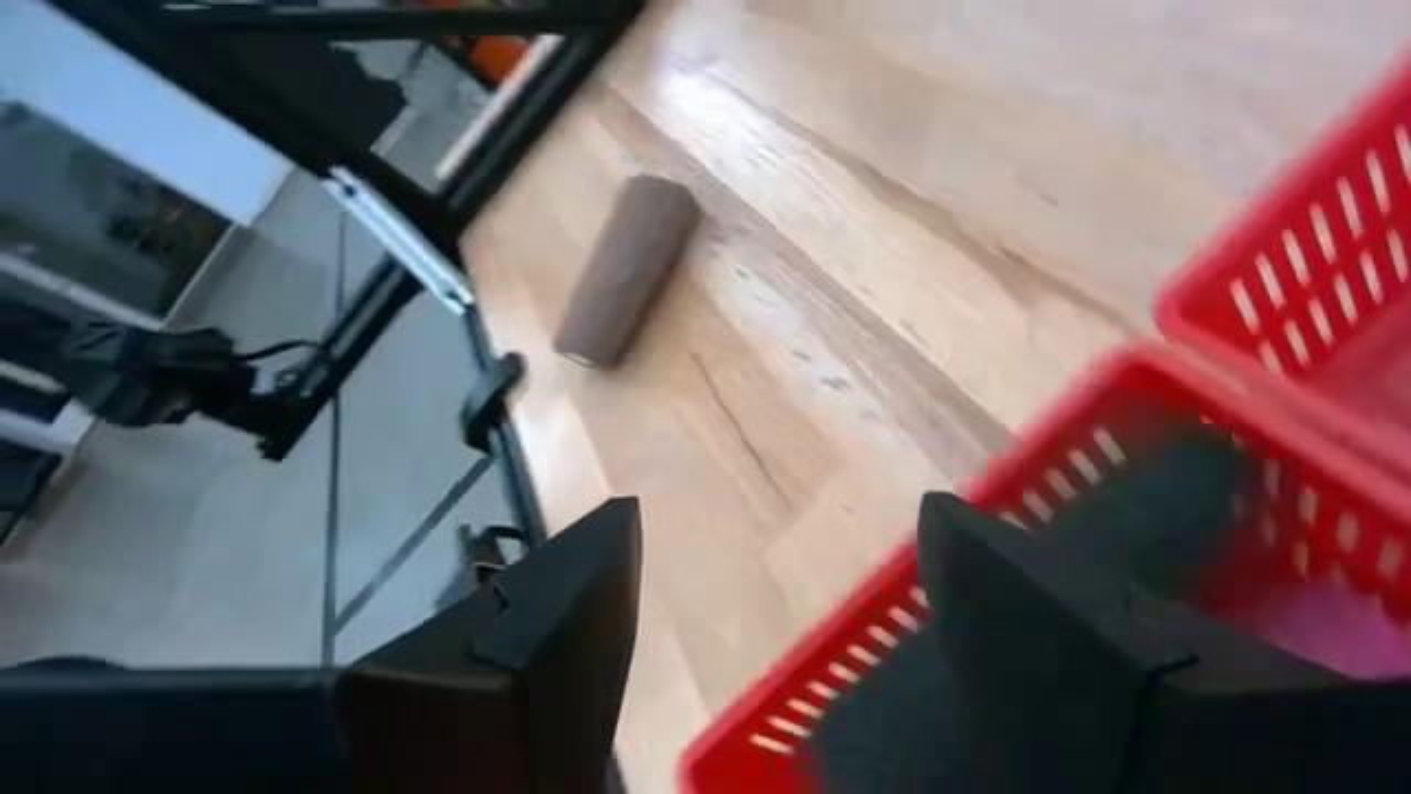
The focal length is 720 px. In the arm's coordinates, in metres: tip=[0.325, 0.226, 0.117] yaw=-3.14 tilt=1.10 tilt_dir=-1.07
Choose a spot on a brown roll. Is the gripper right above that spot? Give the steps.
Brown roll: pixel (653, 219)
Going straight down, the gripper lands at: (1066, 649)
Gap right in the image: about -0.146 m
Gap up in the image: about 0.235 m
Image right, in the arm's axes = (cos(yaw), sin(yaw)) = (cos(-3.14), sin(-3.14)) = (-1.000, -0.002)
Image up, in the arm's axes = (-sin(yaw), cos(yaw)) = (0.002, -1.000)
Move = gap right * image right + gap up * image up = -0.146 * (-1.000, -0.002) + 0.235 * (0.002, -1.000) = (0.146, -0.235) m
New position = tip + move = (0.325, 0.226) + (0.146, -0.235) = (0.471, -0.009) m
Distance to move = sqrt(0.146^2 + (-0.235)^2) = 0.277 m
Lined up (within 0.02 m)? 0.277 >= 0.02, so no
